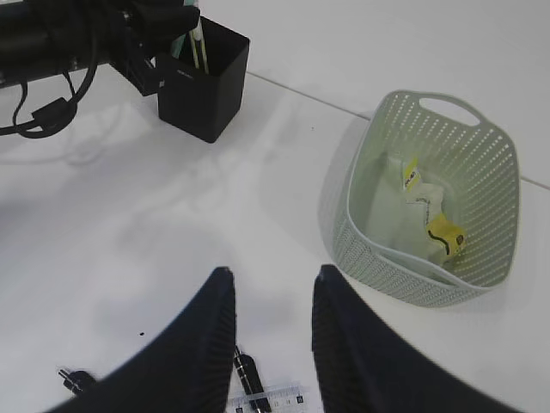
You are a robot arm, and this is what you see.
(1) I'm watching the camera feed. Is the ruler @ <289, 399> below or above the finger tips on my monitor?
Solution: Below.
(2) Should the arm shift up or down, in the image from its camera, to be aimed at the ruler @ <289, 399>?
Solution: Down.
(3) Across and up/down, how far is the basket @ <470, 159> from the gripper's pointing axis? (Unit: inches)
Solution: Right by 9.1 inches, down by 3.8 inches.
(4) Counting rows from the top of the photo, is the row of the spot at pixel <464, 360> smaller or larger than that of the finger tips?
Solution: Larger.
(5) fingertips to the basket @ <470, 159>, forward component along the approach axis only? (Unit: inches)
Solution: About 13.7 inches.
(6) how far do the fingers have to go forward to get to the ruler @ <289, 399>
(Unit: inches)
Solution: About 5.7 inches.
